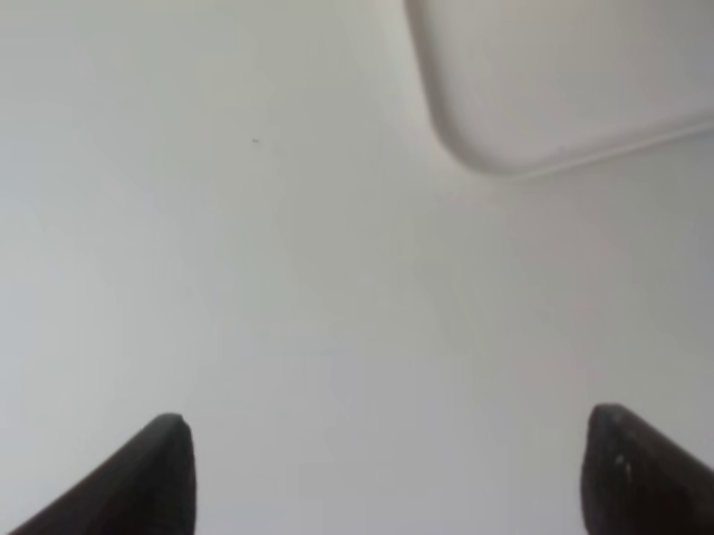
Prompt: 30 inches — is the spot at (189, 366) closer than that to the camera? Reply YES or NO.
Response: YES.

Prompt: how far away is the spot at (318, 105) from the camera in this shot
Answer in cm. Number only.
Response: 26.5

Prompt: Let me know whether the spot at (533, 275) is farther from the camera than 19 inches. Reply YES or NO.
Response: NO.

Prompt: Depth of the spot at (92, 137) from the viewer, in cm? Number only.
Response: 26.4

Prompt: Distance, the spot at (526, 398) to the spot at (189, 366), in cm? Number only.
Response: 14.1

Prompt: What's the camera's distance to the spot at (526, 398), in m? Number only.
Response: 0.287

